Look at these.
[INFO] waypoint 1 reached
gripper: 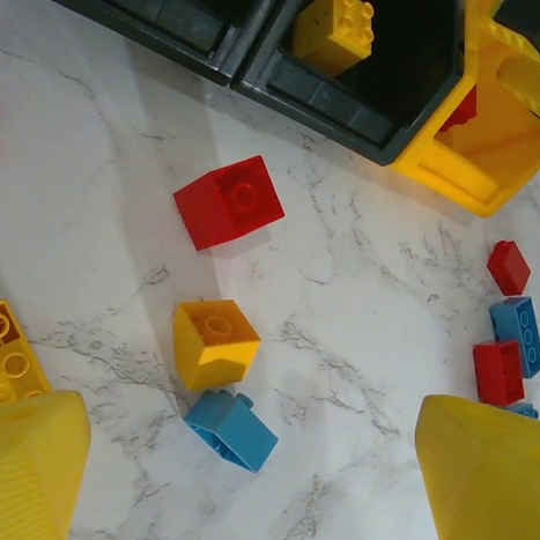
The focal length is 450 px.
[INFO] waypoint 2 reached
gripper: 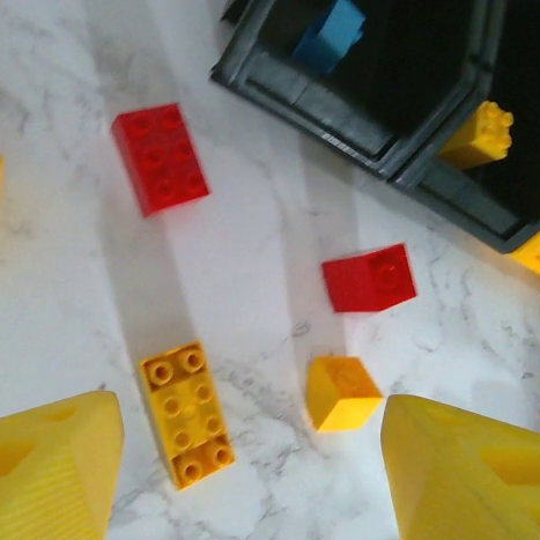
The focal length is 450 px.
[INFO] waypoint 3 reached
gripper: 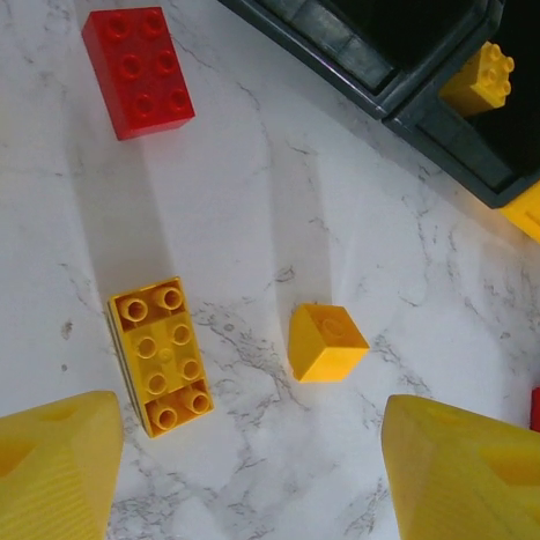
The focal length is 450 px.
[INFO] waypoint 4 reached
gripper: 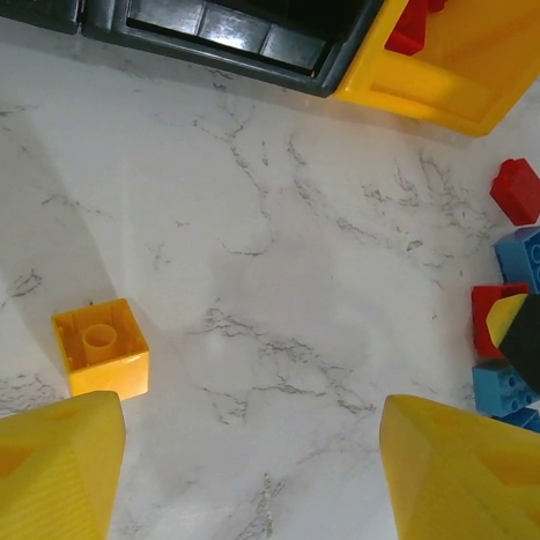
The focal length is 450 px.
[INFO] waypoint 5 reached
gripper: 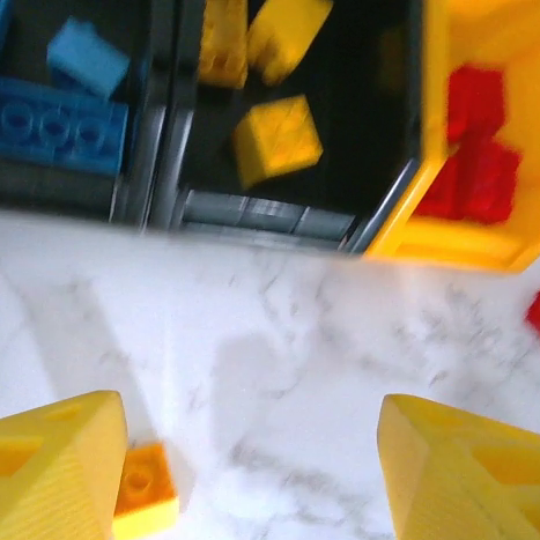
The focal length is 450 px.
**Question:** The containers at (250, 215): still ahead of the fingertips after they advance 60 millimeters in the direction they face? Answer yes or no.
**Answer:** yes

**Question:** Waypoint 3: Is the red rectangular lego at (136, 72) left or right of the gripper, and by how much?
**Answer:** 49 millimeters left, approximately.

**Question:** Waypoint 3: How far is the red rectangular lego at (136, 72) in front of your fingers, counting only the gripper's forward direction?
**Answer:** Roughly 133 millimeters.

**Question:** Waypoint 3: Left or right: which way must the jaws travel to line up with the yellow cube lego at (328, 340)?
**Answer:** Looks like right.

